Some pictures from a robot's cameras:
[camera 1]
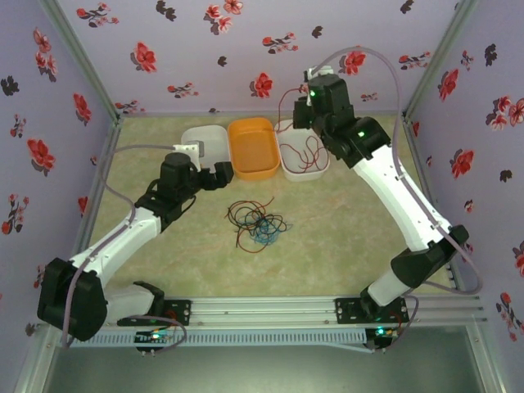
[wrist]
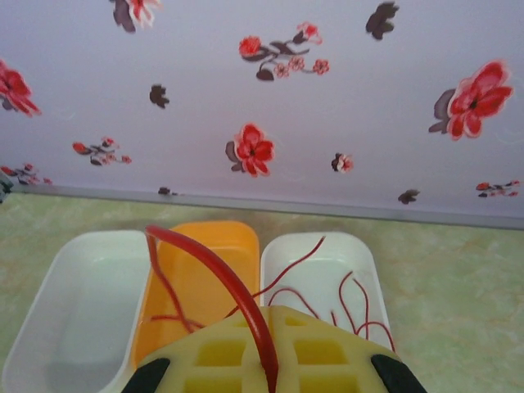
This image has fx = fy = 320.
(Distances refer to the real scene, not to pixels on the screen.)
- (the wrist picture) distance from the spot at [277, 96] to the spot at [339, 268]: 28.9 cm
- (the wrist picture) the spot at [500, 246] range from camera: 52.8 cm
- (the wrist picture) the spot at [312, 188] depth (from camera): 60.5 cm
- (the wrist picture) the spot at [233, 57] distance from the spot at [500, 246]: 52.5 cm
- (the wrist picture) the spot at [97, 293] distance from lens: 52.6 cm
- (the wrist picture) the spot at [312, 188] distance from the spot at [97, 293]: 41.7 cm
